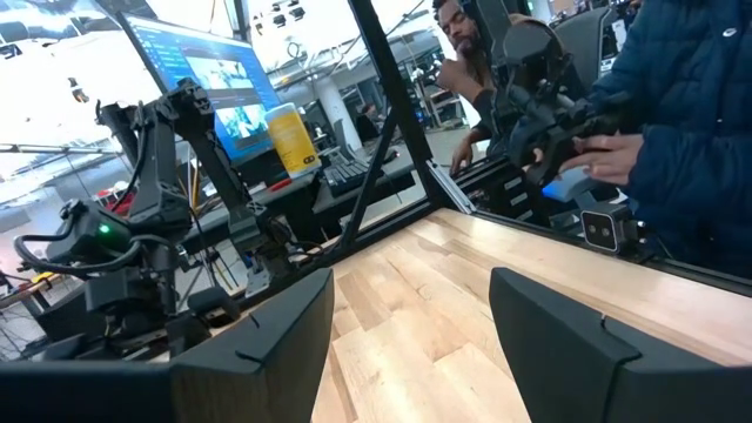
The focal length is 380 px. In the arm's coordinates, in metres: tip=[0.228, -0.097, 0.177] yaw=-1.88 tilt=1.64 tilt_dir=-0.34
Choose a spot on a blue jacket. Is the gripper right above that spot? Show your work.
Blue jacket: at (700, 188)
Going straight down, the gripper lands: below the image
Offset right in the image ~ 0.281 m
Offset up in the image ~ 0.279 m
Image right, in the arm's axes = (cos(yaw), sin(yaw)) = (cos(-1.88), sin(-1.88)) = (-0.304, -0.953)
Image up, in the arm's axes = (-sin(yaw), cos(yaw)) = (0.953, -0.304)
Move = offset right * image right + offset up * image up = 0.281 * (-0.304, -0.953) + 0.279 * (0.953, -0.304) = (0.180, -0.353) m
Goal = tip + move = (0.228, -0.097) + (0.180, -0.353) = (0.408, -0.450) m
Distance to move = sqrt(0.180**2 + (-0.353)**2) = 0.396 m
Lined up (within 0.02 m)? 0.396 >= 0.02, so no
